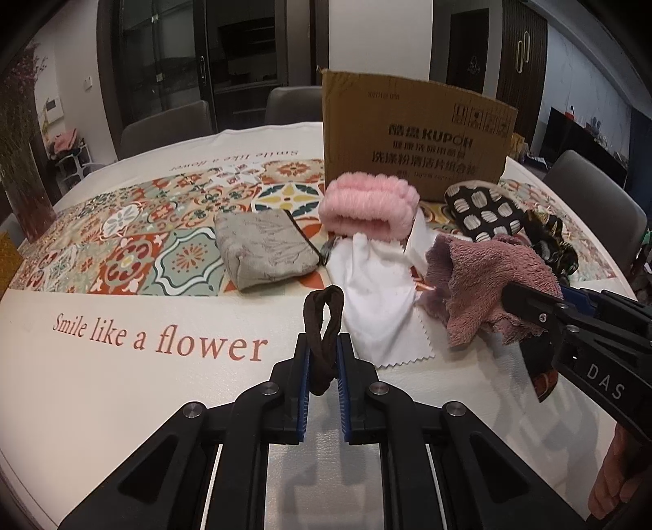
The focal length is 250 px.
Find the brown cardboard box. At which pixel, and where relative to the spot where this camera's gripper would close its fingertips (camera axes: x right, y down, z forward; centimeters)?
(411,142), offset (9.7, -18.1, 10.2)

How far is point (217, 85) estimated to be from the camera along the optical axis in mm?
2568

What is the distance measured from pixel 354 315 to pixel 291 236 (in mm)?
97

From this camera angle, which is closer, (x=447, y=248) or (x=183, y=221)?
(x=447, y=248)

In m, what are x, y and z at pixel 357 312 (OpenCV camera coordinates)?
(0.024, 0.025, 0.176)

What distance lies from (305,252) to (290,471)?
0.537 ft

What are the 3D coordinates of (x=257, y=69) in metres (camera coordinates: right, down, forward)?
(-0.905, -2.857, 2.477)

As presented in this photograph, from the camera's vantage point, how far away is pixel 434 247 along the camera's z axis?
147mm

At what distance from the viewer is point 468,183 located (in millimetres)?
242

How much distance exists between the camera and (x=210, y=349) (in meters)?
0.159

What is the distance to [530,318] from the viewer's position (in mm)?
99

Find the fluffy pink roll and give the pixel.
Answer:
(366, 210)

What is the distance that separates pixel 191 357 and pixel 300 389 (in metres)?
0.117

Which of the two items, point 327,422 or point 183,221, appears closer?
point 327,422

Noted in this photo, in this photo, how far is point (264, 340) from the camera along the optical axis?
166mm

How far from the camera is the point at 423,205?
0.283 meters

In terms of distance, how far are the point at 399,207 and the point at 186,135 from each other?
0.742m

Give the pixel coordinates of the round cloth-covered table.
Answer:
[102,367]

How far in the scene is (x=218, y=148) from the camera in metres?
0.478

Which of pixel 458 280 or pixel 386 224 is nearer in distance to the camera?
pixel 458 280

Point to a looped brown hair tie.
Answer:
(324,326)
